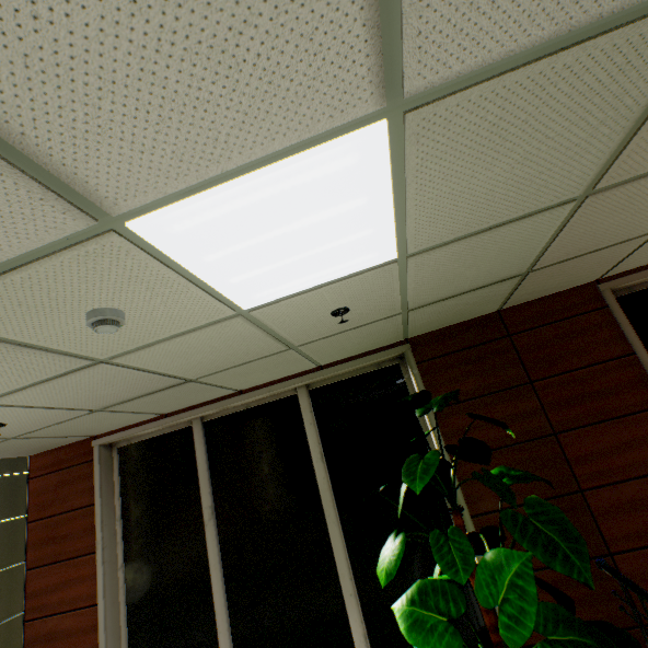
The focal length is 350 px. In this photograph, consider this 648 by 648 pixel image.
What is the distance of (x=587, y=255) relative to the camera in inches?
109

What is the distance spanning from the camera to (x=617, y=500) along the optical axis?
306 centimetres

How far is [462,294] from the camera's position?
2900 millimetres

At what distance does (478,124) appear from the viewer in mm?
1196

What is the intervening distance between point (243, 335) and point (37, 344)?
113cm

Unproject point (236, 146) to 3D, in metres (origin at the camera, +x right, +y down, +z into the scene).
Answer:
(-0.26, -0.53, 1.04)

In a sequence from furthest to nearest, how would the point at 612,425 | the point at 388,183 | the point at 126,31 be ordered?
the point at 612,425
the point at 388,183
the point at 126,31

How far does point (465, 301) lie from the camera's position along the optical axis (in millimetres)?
3098

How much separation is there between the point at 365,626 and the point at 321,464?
149 cm

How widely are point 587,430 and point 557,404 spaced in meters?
0.32

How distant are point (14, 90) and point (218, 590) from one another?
446cm

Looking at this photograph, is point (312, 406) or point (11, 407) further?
point (312, 406)

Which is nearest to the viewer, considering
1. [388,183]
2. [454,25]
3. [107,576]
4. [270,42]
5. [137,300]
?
[270,42]

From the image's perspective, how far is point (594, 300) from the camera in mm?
3534

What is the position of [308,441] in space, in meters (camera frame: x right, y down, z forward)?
(-0.18, 1.33, 3.98)

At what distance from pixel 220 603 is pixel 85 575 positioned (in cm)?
162

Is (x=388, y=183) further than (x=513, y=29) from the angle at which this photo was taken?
Yes

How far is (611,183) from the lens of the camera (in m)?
1.80

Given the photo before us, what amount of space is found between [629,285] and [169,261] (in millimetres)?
4378

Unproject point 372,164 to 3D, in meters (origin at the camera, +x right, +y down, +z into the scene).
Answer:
(0.17, -0.57, 1.25)

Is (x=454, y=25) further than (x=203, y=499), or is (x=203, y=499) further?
(x=203, y=499)

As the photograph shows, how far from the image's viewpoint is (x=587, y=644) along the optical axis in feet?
5.99

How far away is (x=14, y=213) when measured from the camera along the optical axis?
1.06m
